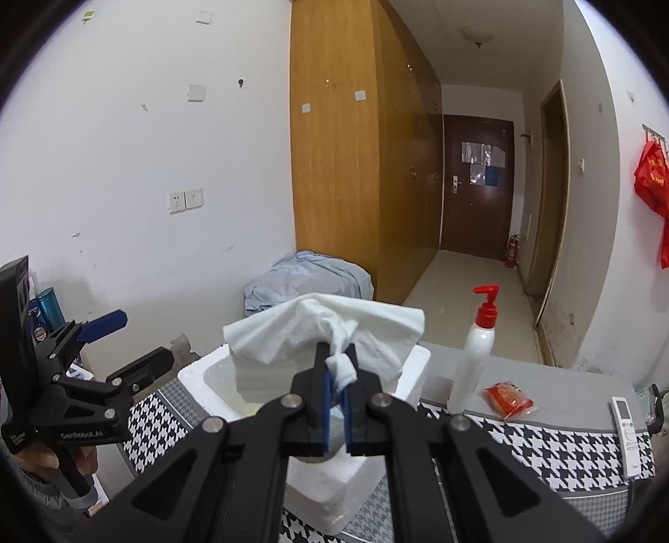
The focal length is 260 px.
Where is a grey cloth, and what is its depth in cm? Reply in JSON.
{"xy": [305, 272], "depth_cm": 146.4}
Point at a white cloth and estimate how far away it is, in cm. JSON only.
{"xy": [282, 336], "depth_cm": 12.8}
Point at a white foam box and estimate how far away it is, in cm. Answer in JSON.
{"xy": [326, 494], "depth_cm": 11.0}
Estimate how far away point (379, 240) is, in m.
1.422
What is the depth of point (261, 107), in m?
1.160
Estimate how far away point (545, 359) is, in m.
1.263
